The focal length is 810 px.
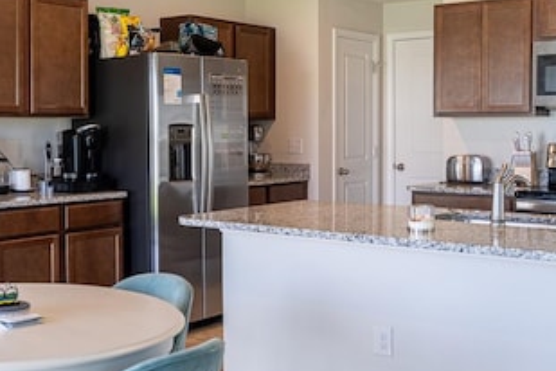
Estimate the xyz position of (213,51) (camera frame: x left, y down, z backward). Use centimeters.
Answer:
(44, -90, -541)

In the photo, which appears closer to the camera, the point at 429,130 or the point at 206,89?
the point at 206,89

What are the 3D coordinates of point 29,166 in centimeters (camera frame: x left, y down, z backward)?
(153, -12, -493)

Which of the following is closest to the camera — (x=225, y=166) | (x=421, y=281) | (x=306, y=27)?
(x=421, y=281)

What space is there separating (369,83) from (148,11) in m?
2.29

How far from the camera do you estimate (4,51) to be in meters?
4.38

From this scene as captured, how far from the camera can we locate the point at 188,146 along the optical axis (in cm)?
499

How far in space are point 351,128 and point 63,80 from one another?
116 inches

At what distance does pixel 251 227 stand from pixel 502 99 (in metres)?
2.52

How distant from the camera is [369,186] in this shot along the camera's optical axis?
287 inches

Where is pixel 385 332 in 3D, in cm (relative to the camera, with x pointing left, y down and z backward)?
(-42, 57, -327)

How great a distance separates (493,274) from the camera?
9.85 ft

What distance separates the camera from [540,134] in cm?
548

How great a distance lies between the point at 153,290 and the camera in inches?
111

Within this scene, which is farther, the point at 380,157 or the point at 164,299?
the point at 380,157

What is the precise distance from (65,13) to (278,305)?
2305 mm

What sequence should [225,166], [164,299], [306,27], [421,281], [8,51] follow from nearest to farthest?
[164,299] < [421,281] < [8,51] < [225,166] < [306,27]

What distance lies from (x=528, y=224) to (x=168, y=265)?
7.30 feet

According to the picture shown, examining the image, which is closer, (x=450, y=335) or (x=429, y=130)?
(x=450, y=335)

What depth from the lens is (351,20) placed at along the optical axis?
6.87 metres

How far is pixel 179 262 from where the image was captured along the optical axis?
4.99 m

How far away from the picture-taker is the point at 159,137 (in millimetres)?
4818

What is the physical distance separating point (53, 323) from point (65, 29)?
286 cm
